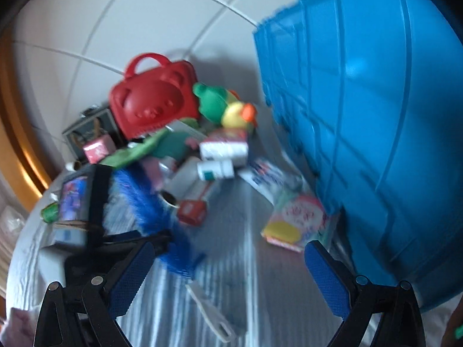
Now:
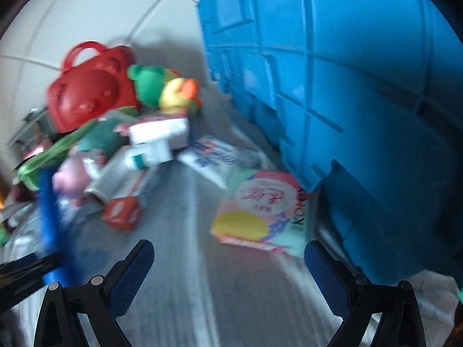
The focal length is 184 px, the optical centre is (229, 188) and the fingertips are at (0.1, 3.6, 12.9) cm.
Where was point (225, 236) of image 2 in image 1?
[271, 238]
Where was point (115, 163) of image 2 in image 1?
[186, 172]
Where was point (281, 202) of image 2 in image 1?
[311, 219]
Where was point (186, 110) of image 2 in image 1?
[245, 132]
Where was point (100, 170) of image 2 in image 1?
[172, 175]
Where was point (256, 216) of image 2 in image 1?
[294, 227]
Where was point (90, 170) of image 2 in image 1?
[164, 174]
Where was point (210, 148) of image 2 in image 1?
[264, 170]
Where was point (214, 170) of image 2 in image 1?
[267, 188]
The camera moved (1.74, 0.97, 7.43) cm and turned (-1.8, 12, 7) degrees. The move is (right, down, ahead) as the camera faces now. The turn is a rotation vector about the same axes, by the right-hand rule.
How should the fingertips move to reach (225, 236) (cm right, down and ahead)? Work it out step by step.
In image 1: (271, 238)
Lens distortion: too large to triangulate
Estimated depth ≈ 14.5 cm
Right of the camera = (x - centre x) × depth / focal length = (225 - 229) × 14.5 / 184 = -0.3 cm
Down from the camera = (y - centre y) × depth / focal length = (236 - 188) × 14.5 / 184 = 3.8 cm
From the fingertips = (right, down, depth) - fingertips = (-0.3, 3.8, 14.5) - (0.1, 3.6, 12.9) = (-0.4, 0.2, 1.6) cm
Between the fingers? maybe
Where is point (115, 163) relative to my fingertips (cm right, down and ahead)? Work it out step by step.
In image 1: (186, 172)
Lens distortion: too large to triangulate
Estimated depth ≈ 22.5 cm
Right of the camera ≈ -16.1 cm
Down from the camera ≈ -3.5 cm
From the fingertips = (right, down, depth) - fingertips = (-16.1, -3.5, 22.5) - (0.1, 3.6, 12.9) = (-16.2, -7.1, 9.6) cm
Between the fingers? no
